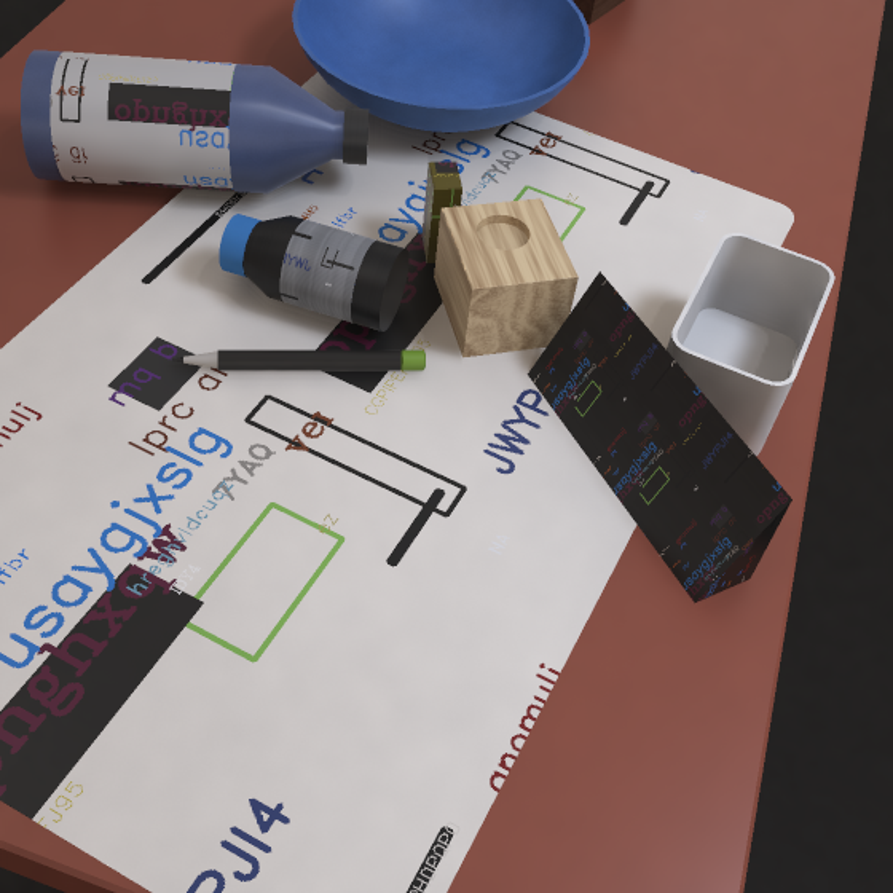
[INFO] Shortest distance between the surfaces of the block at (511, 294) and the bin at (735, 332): 0.05 m
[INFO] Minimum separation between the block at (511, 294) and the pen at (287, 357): 0.02 m
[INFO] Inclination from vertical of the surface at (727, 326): 90 degrees
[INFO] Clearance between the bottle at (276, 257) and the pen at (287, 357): 0.01 m
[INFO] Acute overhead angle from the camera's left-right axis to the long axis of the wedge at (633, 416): 63 degrees
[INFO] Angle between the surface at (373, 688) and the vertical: 90 degrees
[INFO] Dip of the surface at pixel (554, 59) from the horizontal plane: 46 degrees
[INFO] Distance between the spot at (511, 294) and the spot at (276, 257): 0.12 m
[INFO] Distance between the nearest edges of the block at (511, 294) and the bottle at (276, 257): 0.02 m
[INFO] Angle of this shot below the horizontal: 50 degrees
